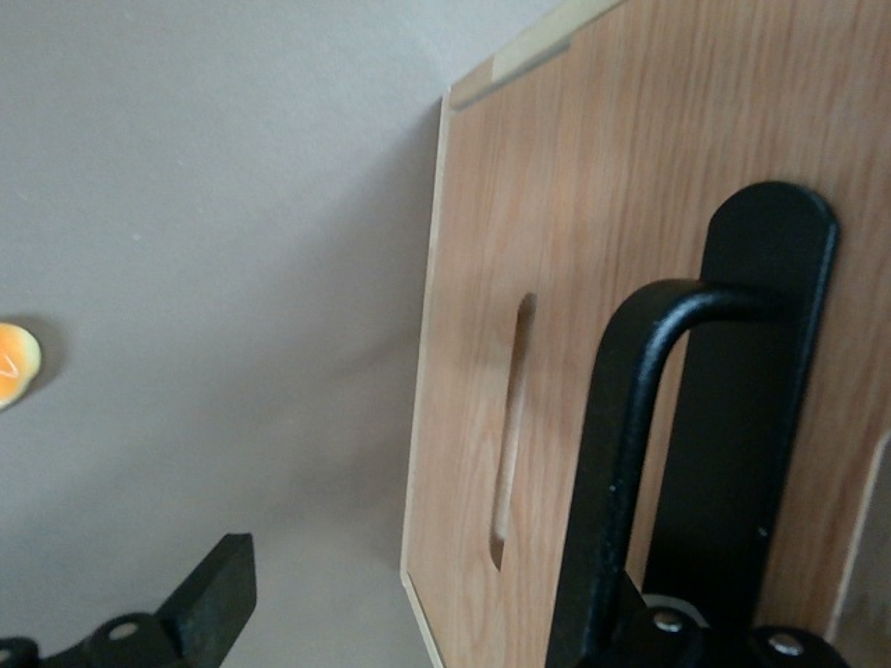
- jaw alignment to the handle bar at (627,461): Right 4 centimetres; up 4 centimetres
